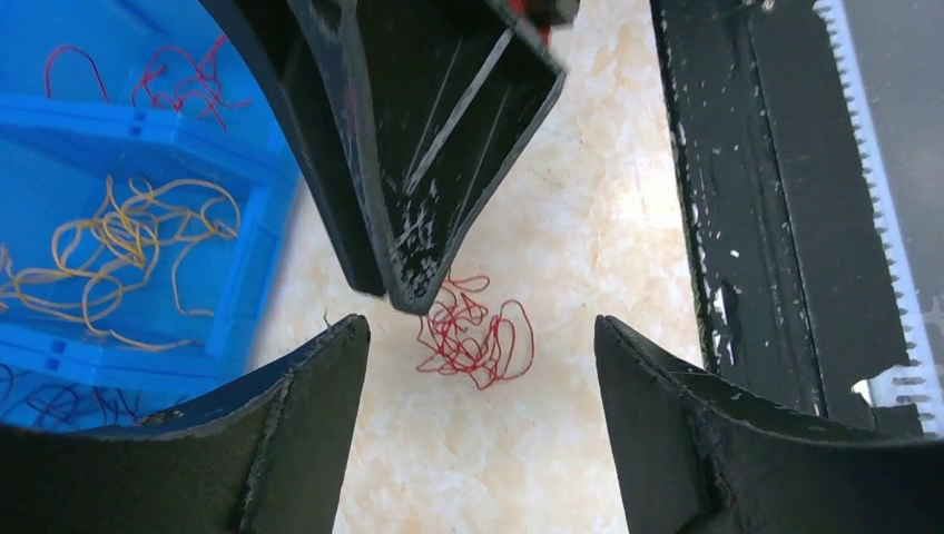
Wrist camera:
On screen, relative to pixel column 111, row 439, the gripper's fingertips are higher.
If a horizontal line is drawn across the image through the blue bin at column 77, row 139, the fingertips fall below it.
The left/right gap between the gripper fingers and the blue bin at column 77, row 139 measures 28.5 centimetres left.
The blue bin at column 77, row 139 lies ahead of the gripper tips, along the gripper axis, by 20.4 centimetres.
